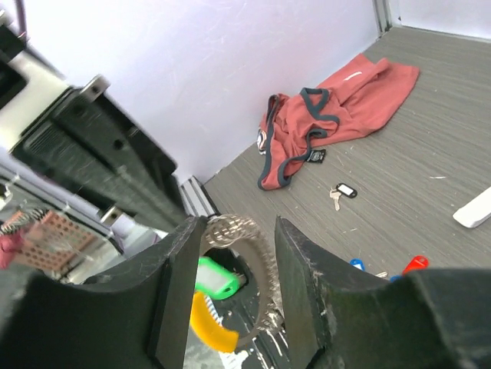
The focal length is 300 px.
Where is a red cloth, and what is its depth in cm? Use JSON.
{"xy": [365, 91], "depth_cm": 71.4}
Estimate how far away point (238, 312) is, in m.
0.579
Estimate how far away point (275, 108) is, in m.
0.807
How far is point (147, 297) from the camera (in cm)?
6.6
